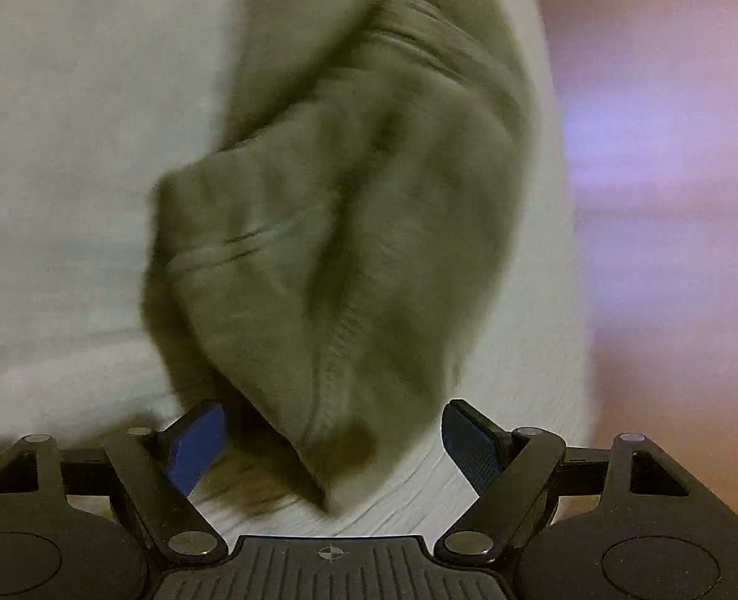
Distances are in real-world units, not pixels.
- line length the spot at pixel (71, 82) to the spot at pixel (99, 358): 10.5 centimetres
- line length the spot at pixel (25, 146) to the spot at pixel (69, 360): 7.9 centimetres
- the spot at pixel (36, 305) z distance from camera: 13.1 centimetres
